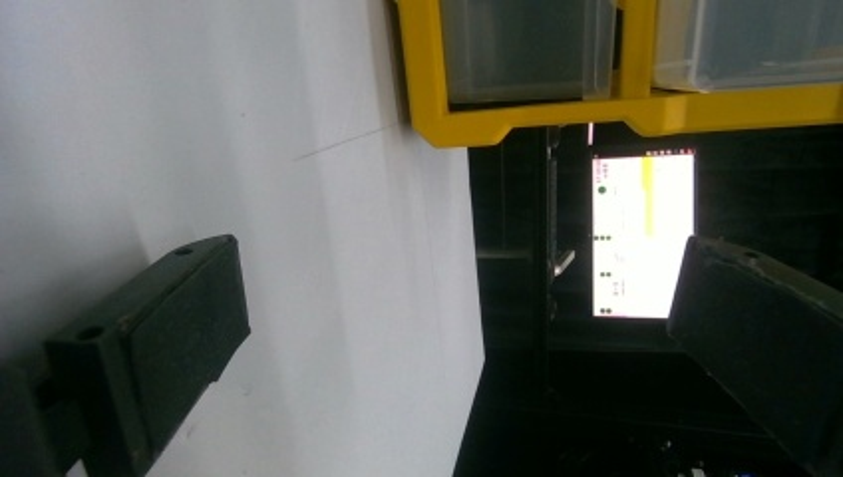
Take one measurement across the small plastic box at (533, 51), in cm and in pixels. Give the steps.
Physical size: about 7.7 cm
Endpoints: (446, 51), (611, 51)
Apparent size = 611 - 446 = 165 px
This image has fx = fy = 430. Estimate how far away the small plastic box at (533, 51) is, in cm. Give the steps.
Distance = focal length * physical size / apparent size = 430 * 7.7 / 165 = 20.1 cm
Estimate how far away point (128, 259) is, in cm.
8.6
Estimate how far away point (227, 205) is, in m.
0.11
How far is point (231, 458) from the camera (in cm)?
11.4
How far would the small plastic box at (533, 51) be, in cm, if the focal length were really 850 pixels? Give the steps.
Distance = focal length * physical size / apparent size = 850 * 7.7 / 165 = 39.7 cm
